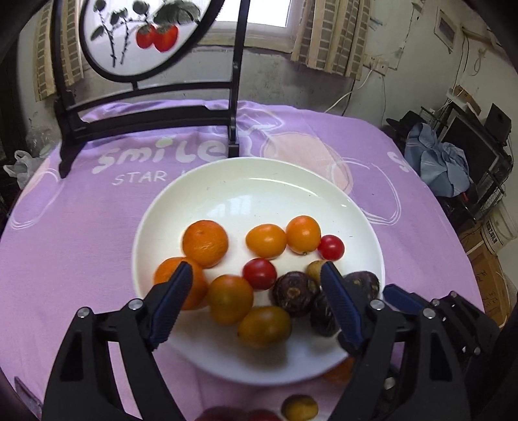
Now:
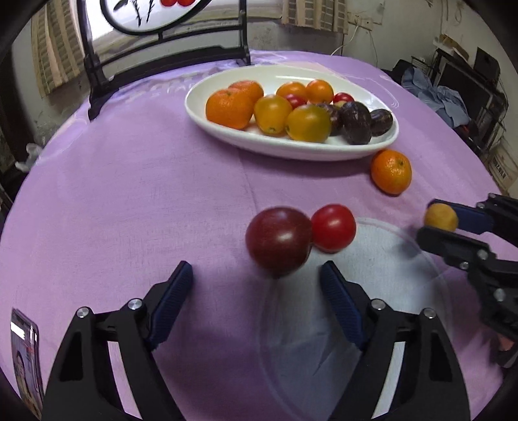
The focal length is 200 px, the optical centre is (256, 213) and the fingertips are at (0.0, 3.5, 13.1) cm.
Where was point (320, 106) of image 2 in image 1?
[292, 277]
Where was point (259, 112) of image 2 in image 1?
[213, 301]
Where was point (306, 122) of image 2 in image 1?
[262, 336]
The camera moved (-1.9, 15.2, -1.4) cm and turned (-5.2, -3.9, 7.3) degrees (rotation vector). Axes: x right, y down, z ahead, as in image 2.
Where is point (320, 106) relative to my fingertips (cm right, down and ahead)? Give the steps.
Same point in image 1: (292, 277)
Lens distortion: too large to triangulate
Estimated depth ≈ 18.1 cm
Right of the camera ≈ 6.8 cm
Down from the camera ≈ -11.3 cm
Offset = (right, down, depth) - fingertips = (6.8, -11.3, 18.1) - (0.0, 3.5, 13.1) = (6.8, -14.8, 5.0) cm
Would the fingertips close on that exact spot? no
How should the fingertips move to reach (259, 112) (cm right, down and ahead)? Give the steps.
Same point in image 1: (213, 301)
Lens distortion: too large to triangulate
Estimated depth ≈ 16.5 cm
Right of the camera ≈ 0.3 cm
Down from the camera ≈ -9.1 cm
Offset = (right, down, depth) - fingertips = (0.3, -9.1, 16.5) - (0.0, 3.5, 13.1) = (0.3, -12.6, 3.4) cm
Would the fingertips close on that exact spot? no
